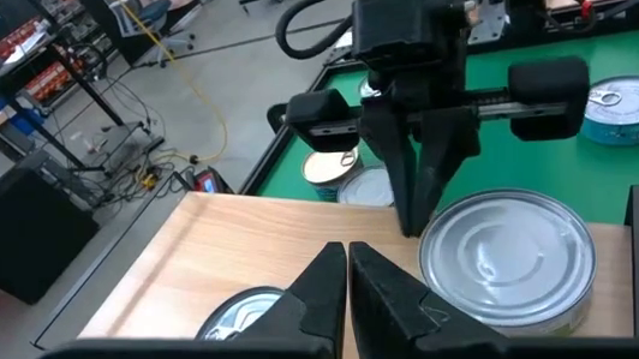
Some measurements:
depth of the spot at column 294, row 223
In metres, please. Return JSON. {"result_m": 0.334}
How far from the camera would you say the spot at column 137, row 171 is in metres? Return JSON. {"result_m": 2.873}
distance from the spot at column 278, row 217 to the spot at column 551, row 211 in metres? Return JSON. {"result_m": 0.213}
